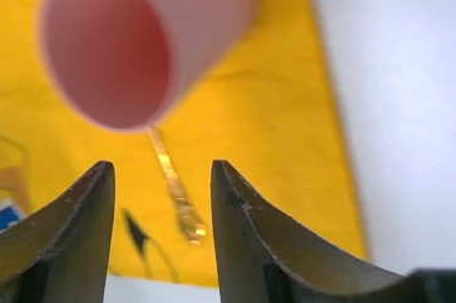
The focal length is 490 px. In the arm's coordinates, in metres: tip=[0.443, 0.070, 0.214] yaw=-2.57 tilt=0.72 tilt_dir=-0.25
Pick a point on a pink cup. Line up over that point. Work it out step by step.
Pink cup: at (130, 30)
Going straight down, the gripper lands at: (324, 41)
Gap right in the image: about -0.098 m
Gap up in the image: about 0.010 m
Image right, in the arm's axes = (cos(yaw), sin(yaw)) = (cos(-2.57), sin(-2.57)) = (-0.841, -0.541)
Image up, in the arm's axes = (-sin(yaw), cos(yaw)) = (0.541, -0.841)
Move = gap right * image right + gap up * image up = -0.098 * (-0.841, -0.541) + 0.010 * (0.541, -0.841) = (0.088, 0.045) m
Goal = tip + move = (0.443, 0.070) + (0.088, 0.045) = (0.531, 0.115) m
Distance to move = sqrt(0.088^2 + 0.045^2) = 0.099 m
Already lined up (within 0.02 m)? 0.099 >= 0.02, so no
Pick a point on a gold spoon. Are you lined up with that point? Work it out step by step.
Gold spoon: at (191, 225)
Going straight down, the gripper lands at: (324, 41)
Gap right in the image: about -0.096 m
Gap up in the image: about -0.179 m
Image right, in the arm's axes = (cos(yaw), sin(yaw)) = (cos(-2.57), sin(-2.57)) = (-0.841, -0.541)
Image up, in the arm's axes = (-sin(yaw), cos(yaw)) = (0.541, -0.841)
Move = gap right * image right + gap up * image up = -0.096 * (-0.841, -0.541) + (-0.179) * (0.541, -0.841) = (-0.016, 0.202) m
Goal = tip + move = (0.443, 0.070) + (-0.016, 0.202) = (0.427, 0.272) m
Distance to move = sqrt((-0.016)^2 + 0.202^2) = 0.203 m
Lined up (within 0.02 m)? 0.203 >= 0.02, so no
